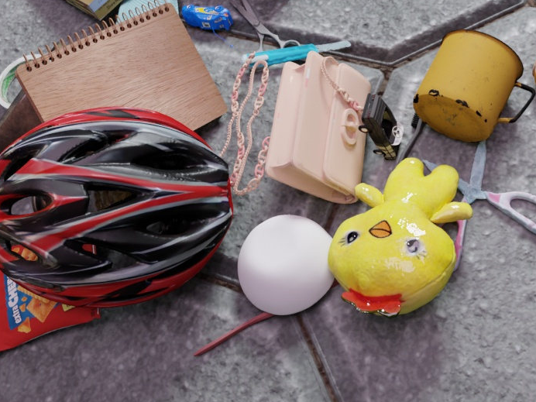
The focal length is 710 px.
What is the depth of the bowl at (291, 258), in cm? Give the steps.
Endpoints: (286, 214), (286, 315)
True span ≈ 11.1 cm
Span in pixels = 315 − 214 = 101 px
Depth = focal length × true span / span in pixels = 710 × 11.1 / 101 = 78.0 cm
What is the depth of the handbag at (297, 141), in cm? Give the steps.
Endpoints: (314, 52), (315, 196)
True span ≈ 17.8 cm
Span in pixels = √((315 − 314)² + (196 − 52)²) = 144 px
Depth = focal length × true span / span in pixels = 710 × 17.8 / 144 = 87.8 cm
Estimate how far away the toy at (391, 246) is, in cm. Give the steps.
Endpoints: (416, 158), (364, 312)
True span ≈ 17.2 cm
Span in pixels = √((416 − 364)² + (312 − 158)²) = 163 px
Depth = focal length × true span / span in pixels = 710 × 17.2 / 163 = 74.9 cm
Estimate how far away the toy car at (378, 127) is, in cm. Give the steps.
Endpoints: (364, 104), (397, 154)
True span ≈ 6.8 cm
Span in pixels = √((397 − 364)² + (154 − 104)²) = 60 px
Depth = focal length × true span / span in pixels = 710 × 6.8 / 60 = 80.5 cm
